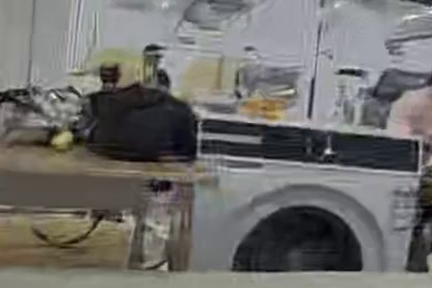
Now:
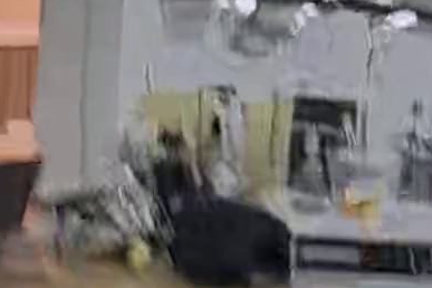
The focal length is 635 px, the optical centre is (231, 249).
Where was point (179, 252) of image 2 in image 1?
[98, 138]
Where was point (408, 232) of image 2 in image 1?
[308, 125]
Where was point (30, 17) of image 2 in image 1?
out of view
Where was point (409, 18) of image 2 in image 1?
out of view
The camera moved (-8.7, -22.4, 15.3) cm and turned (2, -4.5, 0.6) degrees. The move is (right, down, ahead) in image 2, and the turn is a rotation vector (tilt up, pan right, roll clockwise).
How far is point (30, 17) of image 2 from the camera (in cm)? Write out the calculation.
In image 1: out of view, so can't triangulate
Depth by eye ≈ 570.1 cm
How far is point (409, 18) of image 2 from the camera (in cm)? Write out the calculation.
In image 1: out of view, so can't triangulate
Depth by eye ≈ 794.9 cm
